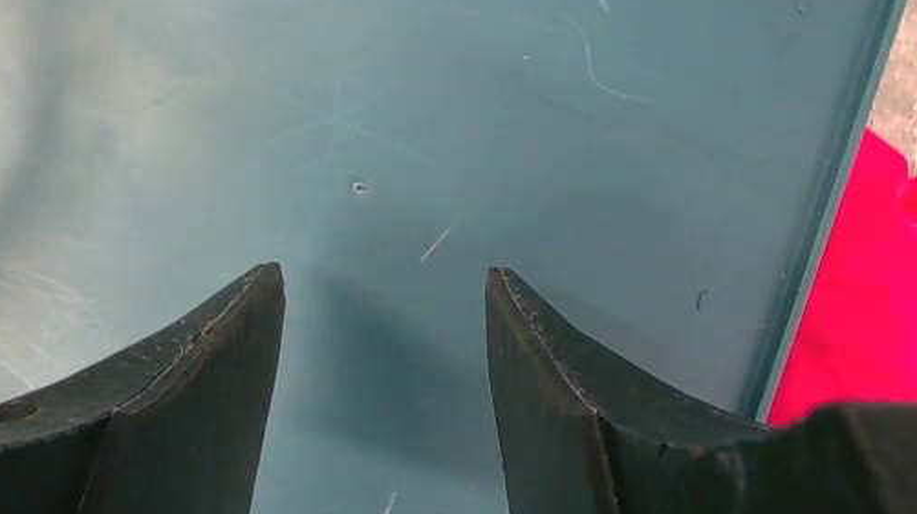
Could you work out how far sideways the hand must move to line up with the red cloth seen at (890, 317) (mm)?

196 millimetres right.

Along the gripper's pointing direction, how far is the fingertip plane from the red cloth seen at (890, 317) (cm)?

6.3 centimetres ahead.

